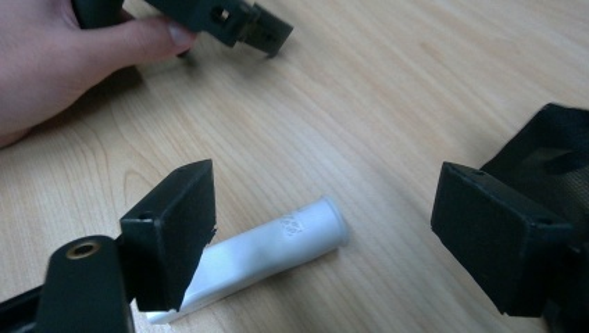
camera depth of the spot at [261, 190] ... 0.17 m
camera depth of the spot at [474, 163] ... 0.18 m
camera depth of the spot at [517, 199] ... 0.07 m
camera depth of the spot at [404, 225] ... 0.16 m
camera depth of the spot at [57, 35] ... 0.14 m
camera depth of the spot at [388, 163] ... 0.18 m
